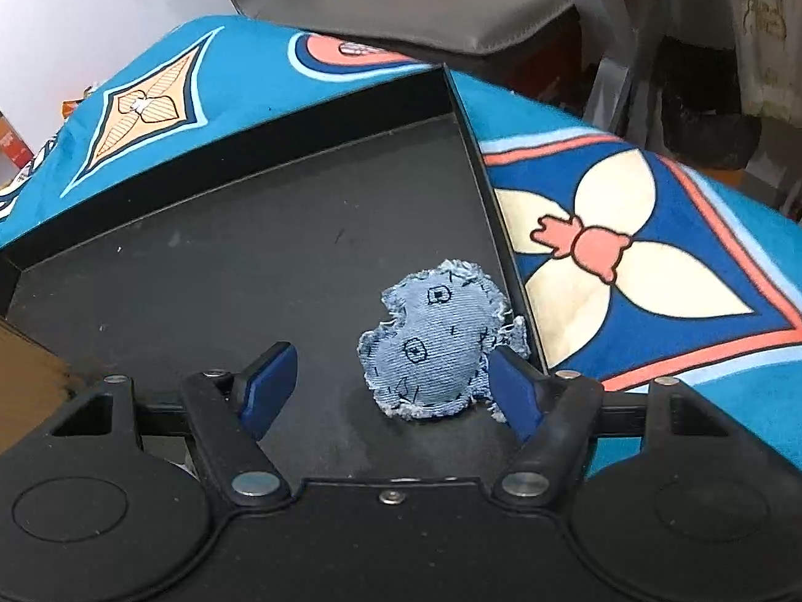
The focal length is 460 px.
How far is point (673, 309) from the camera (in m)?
0.162
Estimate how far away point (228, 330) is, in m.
0.213
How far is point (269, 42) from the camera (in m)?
0.388
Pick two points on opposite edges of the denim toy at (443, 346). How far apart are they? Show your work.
Real span ≈ 6.1 cm
Edge pixels: (443, 261), (443, 418)
Apparent span = 418 - 261 = 157 px
